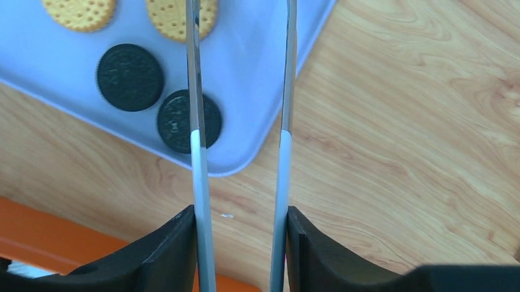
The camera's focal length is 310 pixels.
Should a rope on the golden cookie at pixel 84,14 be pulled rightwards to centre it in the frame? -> yes
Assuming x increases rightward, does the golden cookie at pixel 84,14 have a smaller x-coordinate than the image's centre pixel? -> yes
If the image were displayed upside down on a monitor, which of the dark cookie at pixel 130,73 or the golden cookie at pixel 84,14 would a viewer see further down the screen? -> the golden cookie
